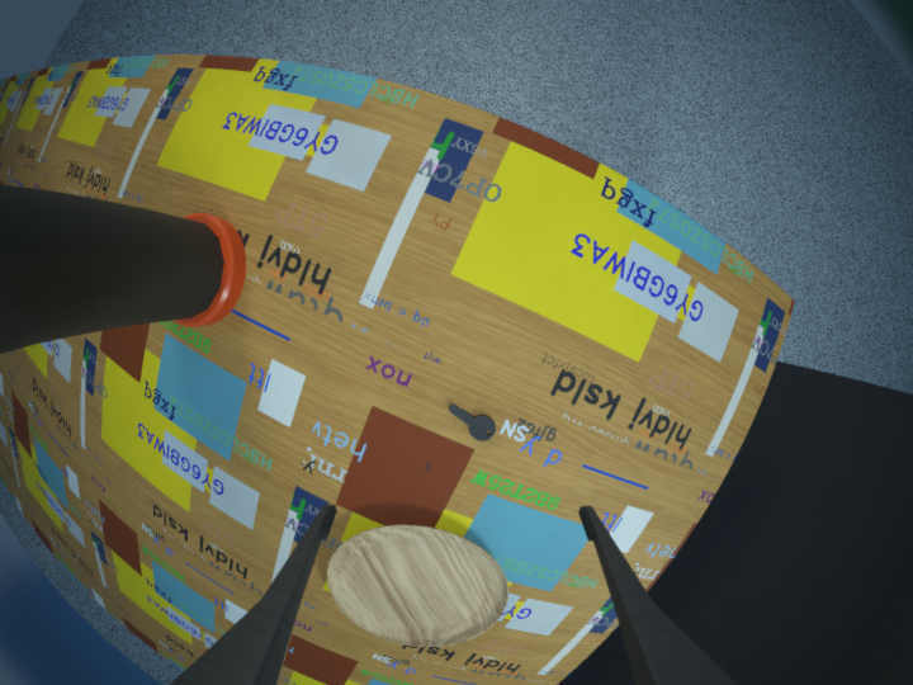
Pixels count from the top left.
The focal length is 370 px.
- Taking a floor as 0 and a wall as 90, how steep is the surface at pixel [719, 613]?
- 90 degrees.
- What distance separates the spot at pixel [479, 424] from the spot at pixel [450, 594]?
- 16.6 centimetres.
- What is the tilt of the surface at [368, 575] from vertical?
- 90 degrees.
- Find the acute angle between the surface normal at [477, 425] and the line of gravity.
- 1 degree.
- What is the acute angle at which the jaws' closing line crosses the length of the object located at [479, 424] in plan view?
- 35 degrees.
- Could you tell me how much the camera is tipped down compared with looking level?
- 84 degrees.
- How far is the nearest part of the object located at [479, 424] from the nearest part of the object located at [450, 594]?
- 7.7 centimetres.
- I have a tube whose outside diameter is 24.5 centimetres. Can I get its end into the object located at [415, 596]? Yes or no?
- No.
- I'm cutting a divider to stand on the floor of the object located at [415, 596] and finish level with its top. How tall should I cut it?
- 1.0 centimetres.
